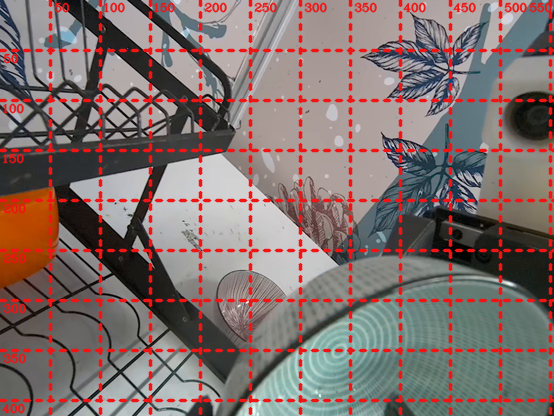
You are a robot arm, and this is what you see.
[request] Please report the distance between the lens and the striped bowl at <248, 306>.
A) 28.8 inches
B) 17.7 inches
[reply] B)
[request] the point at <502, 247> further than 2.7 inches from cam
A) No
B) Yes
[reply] B)
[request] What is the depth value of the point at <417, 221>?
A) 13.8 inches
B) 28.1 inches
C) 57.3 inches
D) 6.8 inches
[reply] D)
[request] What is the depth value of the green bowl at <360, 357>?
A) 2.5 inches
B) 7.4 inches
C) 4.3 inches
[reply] C)
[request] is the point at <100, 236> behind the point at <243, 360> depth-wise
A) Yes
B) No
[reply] A)
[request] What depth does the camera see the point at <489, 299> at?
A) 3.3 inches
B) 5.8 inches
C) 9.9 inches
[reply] A)
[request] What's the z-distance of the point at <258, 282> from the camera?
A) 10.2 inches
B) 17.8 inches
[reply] B)
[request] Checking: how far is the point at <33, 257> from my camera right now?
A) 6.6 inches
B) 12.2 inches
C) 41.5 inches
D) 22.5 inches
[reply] B)
